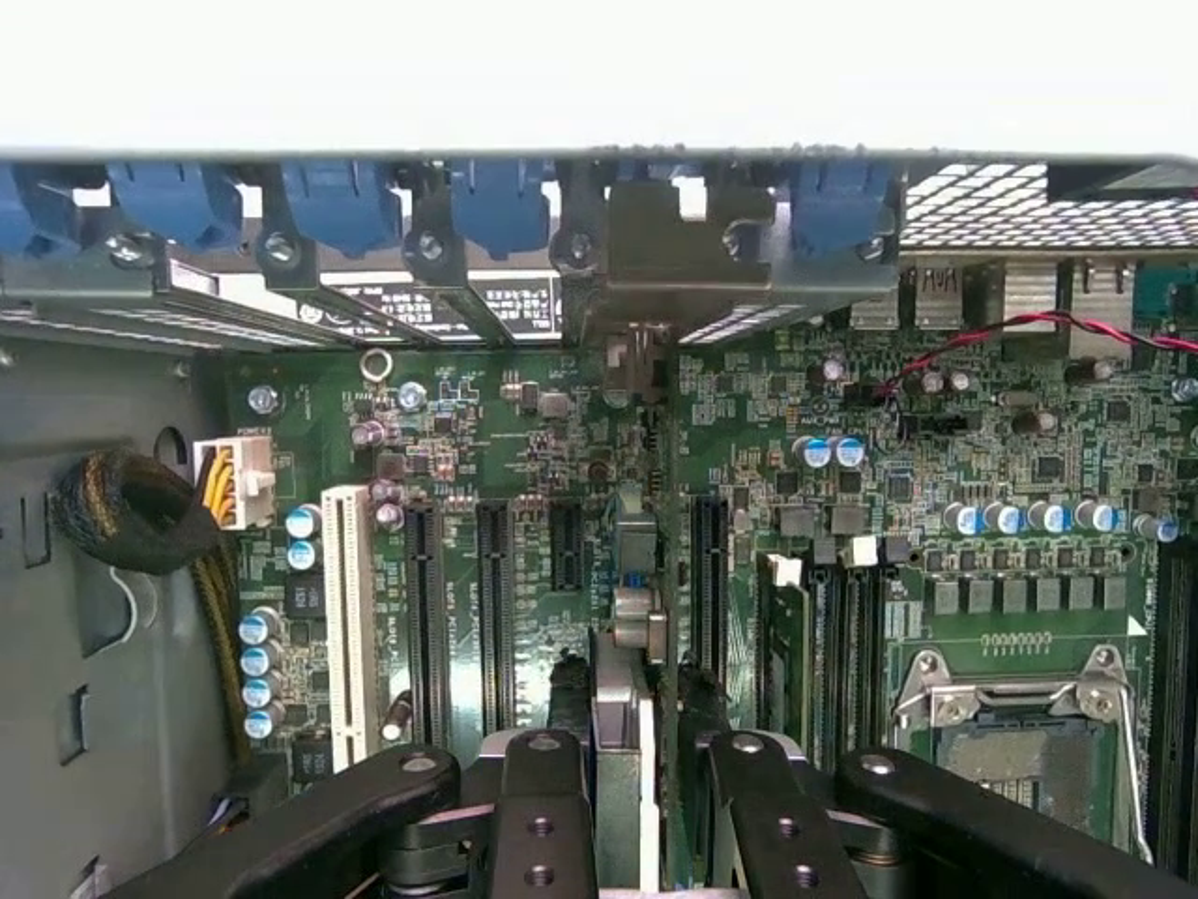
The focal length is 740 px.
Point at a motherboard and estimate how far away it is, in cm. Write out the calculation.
Pixel: (564, 506)
Opposite edges: (268, 629), (1158, 576)
Apparent size = sqrt((1158 - 268)^2 + (629 - 576)^2) = 892 px
Real size: about 26.6 cm
Distance = focal length * real size / apparent size = 740 * 26.6 / 892 = 22.1 cm
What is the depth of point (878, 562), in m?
0.205
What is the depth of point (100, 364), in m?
0.162
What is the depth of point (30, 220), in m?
0.087
